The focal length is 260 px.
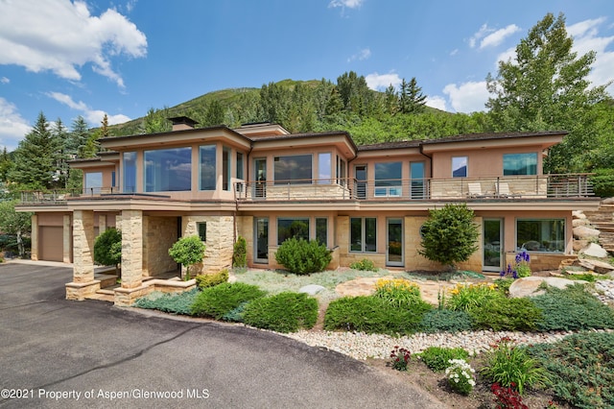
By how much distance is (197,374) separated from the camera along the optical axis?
6152 millimetres

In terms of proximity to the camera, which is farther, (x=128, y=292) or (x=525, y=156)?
(x=525, y=156)

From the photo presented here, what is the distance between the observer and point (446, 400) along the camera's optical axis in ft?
17.2

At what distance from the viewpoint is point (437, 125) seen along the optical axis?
45781 mm

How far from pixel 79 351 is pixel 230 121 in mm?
50643

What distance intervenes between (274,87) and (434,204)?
2188 inches

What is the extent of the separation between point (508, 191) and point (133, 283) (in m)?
19.4

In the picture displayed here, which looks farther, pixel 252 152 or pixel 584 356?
pixel 252 152

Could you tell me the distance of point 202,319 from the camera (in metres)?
9.62

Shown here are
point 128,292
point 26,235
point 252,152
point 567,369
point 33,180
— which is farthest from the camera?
point 33,180

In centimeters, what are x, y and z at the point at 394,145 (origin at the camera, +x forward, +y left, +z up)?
(1808, -605, 407)

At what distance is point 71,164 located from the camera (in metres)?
23.6

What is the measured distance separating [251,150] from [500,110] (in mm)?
29635

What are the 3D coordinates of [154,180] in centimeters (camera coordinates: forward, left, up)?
(1556, 902, 139)

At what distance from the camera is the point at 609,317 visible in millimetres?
7211

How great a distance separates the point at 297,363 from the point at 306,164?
1139cm

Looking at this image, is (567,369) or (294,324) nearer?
(567,369)

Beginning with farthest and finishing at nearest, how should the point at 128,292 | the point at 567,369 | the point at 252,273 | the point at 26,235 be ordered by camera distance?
the point at 26,235, the point at 252,273, the point at 128,292, the point at 567,369

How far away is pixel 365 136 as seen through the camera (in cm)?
3988

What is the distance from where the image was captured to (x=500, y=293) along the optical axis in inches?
392

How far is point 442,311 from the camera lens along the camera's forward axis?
8.69 meters

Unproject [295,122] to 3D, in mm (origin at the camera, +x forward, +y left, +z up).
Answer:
(43938, 1848, 13740)

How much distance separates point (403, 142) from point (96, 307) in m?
19.7
